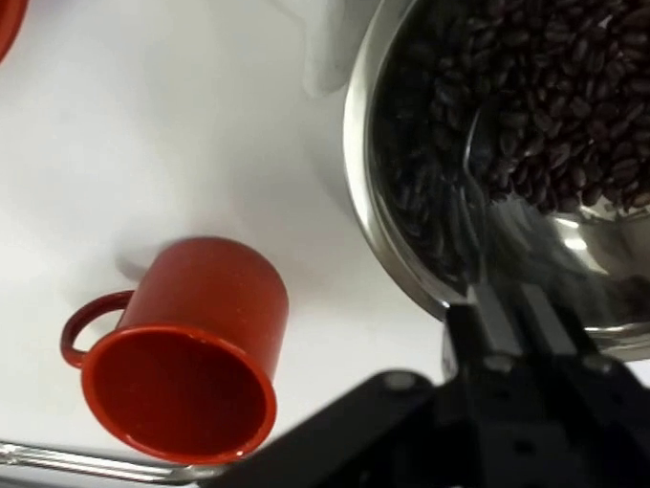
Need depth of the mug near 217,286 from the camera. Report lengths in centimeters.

33

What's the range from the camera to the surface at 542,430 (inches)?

4

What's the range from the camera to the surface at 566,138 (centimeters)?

29

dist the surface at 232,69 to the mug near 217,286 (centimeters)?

10

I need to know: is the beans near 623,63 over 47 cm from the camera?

No.

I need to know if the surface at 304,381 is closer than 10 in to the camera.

No.

